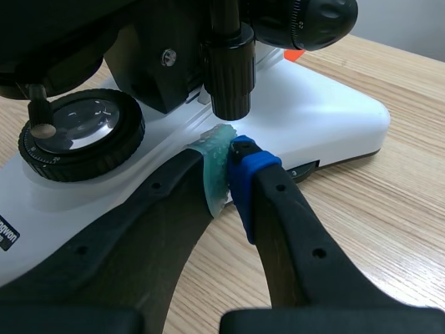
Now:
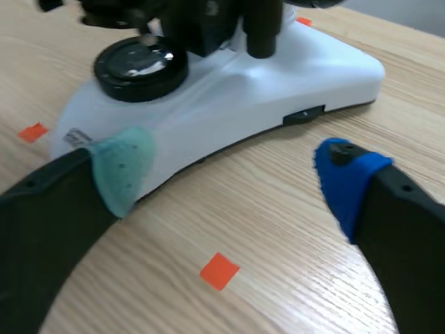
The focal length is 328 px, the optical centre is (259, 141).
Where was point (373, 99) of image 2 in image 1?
[378, 149]
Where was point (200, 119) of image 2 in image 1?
hidden
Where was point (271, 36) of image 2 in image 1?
[241, 94]
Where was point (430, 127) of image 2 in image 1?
out of view
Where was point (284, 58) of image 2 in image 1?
[266, 107]
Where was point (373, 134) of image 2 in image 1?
[378, 192]
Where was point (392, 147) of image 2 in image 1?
[401, 209]
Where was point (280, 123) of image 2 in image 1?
hidden
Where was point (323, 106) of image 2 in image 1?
[317, 161]
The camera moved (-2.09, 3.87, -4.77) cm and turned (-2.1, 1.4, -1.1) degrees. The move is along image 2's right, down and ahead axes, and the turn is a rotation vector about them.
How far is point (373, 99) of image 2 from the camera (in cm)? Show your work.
In image 1: (378, 149)
Lens distortion: small
Corrected for the turn = (378, 149) rotated by (2.1, -1.4, 1.1) degrees = (369, 139)
Shift in y = 139 − 99 = 40 px
Pixels from centre = 139 − 141 = -2 px
Depth = (focal length × move down − pixels from centre × move ahead) / shift = (328 × 3.87 − (-2) × (-4.77)) / 40 = (1269.36 − 9.54) / 40 = 1259.82 / 40 = 31.5 cm
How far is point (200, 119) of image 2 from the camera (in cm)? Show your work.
In image 1: hidden, so can't triangulate
Depth by eye ≈ 23.3 cm
